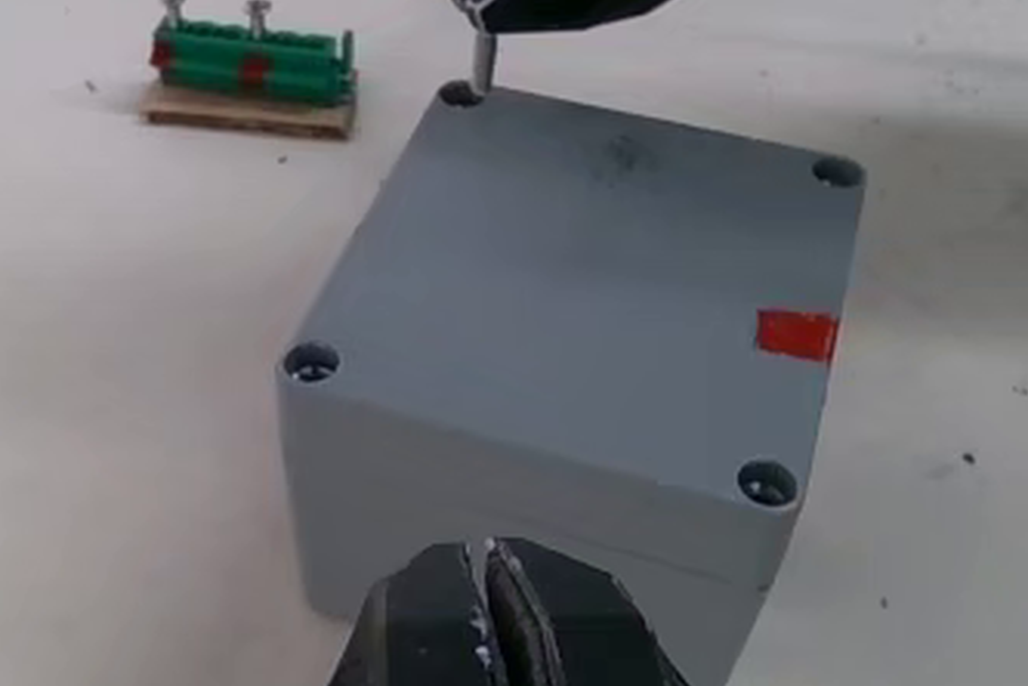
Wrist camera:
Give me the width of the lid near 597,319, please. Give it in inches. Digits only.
2.8
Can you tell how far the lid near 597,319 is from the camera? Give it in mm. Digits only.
175
